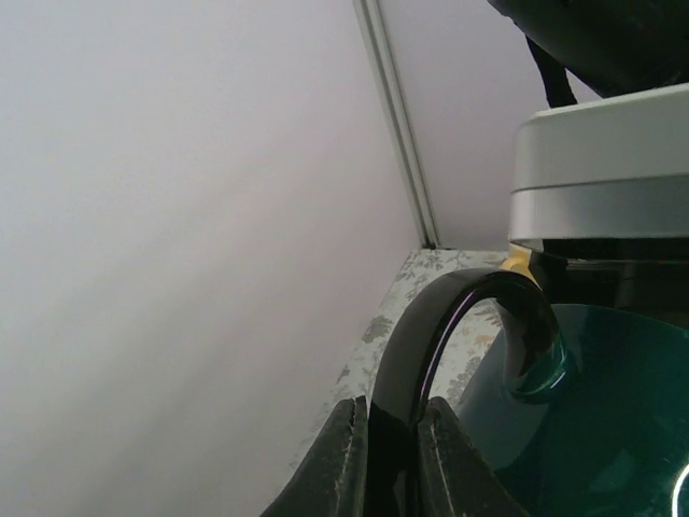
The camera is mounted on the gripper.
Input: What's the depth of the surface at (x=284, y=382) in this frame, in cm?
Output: The depth is 55.8 centimetres.
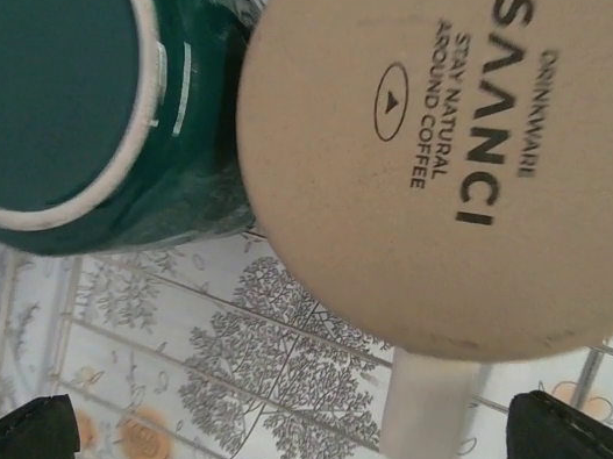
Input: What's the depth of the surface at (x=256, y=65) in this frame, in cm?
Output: The depth is 9.4 centimetres.
